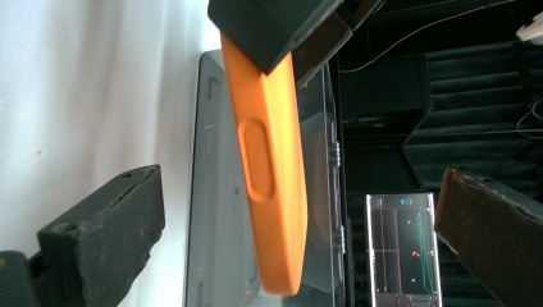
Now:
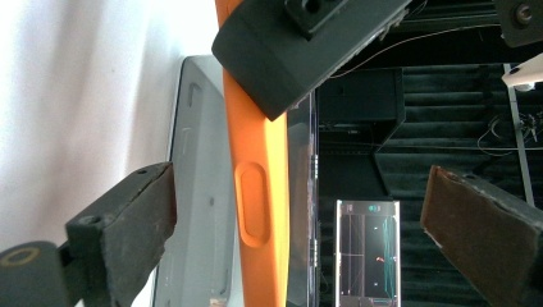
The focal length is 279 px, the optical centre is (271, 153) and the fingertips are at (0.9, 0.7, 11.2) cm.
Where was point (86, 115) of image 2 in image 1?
[114, 110]
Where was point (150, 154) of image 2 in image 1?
[175, 152]
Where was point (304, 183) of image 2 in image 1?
[324, 168]
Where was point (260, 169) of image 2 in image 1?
[261, 125]
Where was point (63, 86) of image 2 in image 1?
[92, 80]
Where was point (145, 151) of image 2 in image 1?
[170, 150]
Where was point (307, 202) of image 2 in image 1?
[330, 188]
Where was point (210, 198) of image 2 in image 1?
[235, 189]
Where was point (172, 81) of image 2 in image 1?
[191, 76]
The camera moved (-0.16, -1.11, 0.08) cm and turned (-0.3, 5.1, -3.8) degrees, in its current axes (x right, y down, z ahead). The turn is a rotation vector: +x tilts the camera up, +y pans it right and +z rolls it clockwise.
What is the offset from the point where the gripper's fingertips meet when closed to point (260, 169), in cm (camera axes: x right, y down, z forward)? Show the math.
Same point in image 1: (261, 125)
Lens distortion: small
Without the rotation = (261, 125) rotated by (0.3, -5.1, 3.8) degrees = (238, 122)
Parallax in y = 122 − 169 = -47 px
Pixels from centre = 122 − 153 = -31 px
Depth = (focal length × move down − pixels from centre × move ahead) ÷ parallax = (279 × (-1.11) − (-31) × 0.08) ÷ (-47) = (-309.69 − (-2.48)) ÷ (-47) = -307.21 ÷ (-47) = 6.5 cm
Right of the camera = (x − centre x) × depth ÷ focal length = (260 − 271) × 6.5 ÷ 279 = -0.3 cm
Down from the camera = (y − centre y) × depth ÷ focal length = (169 − 153) × 6.5 ÷ 279 = 0.4 cm
From the fingertips = (right, down, depth) − fingertips = (-0.3, 0.4, 6.5) − (0.9, 0.7, 11.2) = (-1.2, -0.3, -4.7) cm
Between the fingers? maybe
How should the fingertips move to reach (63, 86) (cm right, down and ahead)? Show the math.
Same point in image 1: (92, 80)
Lens distortion: small
Without the rotation = (92, 80) rotated by (0.3, -5.1, 3.8) degrees = (60, 60)
Parallax in y = 60 − 86 = -26 px
Pixels from centre = 60 − 153 = -93 px
Depth = (focal length × move down − pixels from centre × move ahead) ÷ parallax = (279 × (-1.11) − (-93) × 0.08) ÷ (-26) = (-309.69 − (-7.44)) ÷ (-26) = -302.25 ÷ (-26) = 11.6 cm
Right of the camera = (x − centre x) × depth ÷ focal length = (63 − 271) × 11.6 ÷ 279 = -8.6 cm
Down from the camera = (y − centre y) × depth ÷ focal length = (86 − 153) × 11.6 ÷ 279 = -2.8 cm
From the fingertips = (right, down, depth) − fingertips = (-8.6, -2.8, 11.6) − (0.9, 0.7, 11.2) = (-9.5, -3.5, 0.4) cm
Between the fingers? no
